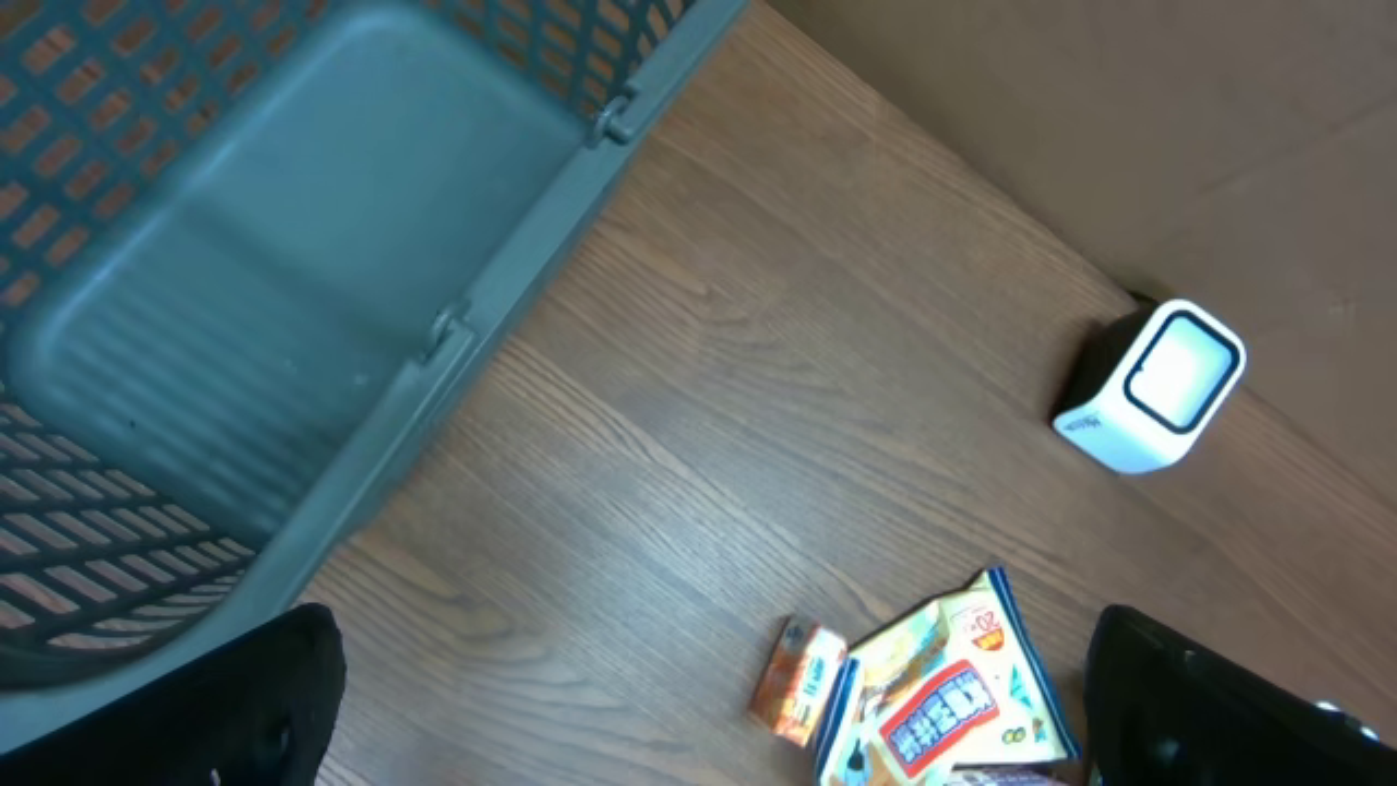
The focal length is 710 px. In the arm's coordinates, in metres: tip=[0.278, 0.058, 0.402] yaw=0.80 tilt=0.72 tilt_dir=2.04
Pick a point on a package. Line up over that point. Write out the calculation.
Package: at (808, 656)
Going straight down, the gripper lands at: (538, 567)
Gap right in the image ≈ 0.175 m
Gap up in the image ≈ -0.056 m
Image right, in the arm's axes = (cos(yaw), sin(yaw)) = (cos(0.80), sin(0.80)) = (0.697, 0.717)
Image up, in the arm's axes = (-sin(yaw), cos(yaw)) = (-0.717, 0.697)
Move = gap right · image right + gap up · image up = 0.175 · (0.697, 0.717) + (-0.056) · (-0.717, 0.697) = (0.162, 0.086) m
Target = tip + move = (0.278, 0.058) + (0.162, 0.086) = (0.440, 0.144) m
Length of the move = √(0.162² + 0.086²) = 0.183 m
Lined up before the move (within 0.02 m)? 0.183 ≥ 0.02, so no
